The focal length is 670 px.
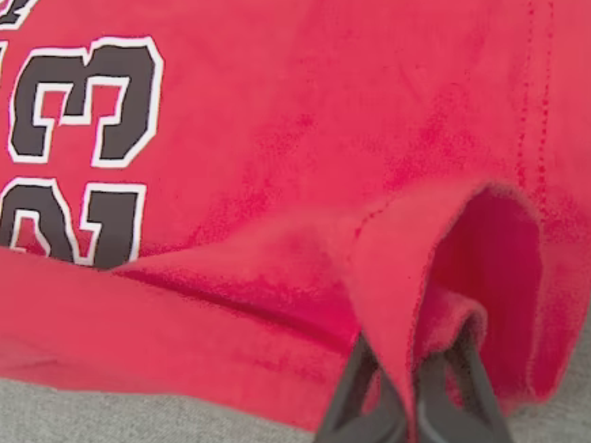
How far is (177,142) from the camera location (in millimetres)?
206

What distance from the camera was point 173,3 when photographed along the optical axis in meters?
0.219

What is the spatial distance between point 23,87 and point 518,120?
19.0 cm

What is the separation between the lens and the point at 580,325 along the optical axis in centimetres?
12.9

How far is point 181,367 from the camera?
0.548 feet

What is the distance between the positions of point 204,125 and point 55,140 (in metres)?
0.070

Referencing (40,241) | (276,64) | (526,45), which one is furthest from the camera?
(40,241)

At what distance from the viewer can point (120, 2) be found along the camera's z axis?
23.6 cm

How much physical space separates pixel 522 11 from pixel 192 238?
10.9 cm

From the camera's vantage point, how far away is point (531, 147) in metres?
0.139

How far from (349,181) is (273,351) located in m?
0.045

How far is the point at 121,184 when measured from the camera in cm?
21.9

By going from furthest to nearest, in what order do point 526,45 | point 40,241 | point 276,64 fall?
point 40,241, point 276,64, point 526,45

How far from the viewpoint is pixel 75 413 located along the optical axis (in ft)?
0.740

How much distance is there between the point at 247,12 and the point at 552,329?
125 mm

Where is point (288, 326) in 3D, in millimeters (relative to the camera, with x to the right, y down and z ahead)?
(-1, 24, 159)

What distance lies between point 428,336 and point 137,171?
0.143m

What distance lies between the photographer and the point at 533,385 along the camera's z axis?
0.128m

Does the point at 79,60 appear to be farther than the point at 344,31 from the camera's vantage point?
Yes

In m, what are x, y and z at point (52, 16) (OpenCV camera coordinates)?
(-0.087, -0.074, 0.258)

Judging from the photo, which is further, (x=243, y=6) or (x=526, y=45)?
(x=243, y=6)

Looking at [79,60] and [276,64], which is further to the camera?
[79,60]

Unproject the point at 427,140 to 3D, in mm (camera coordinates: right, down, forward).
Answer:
(31, -19, 155)
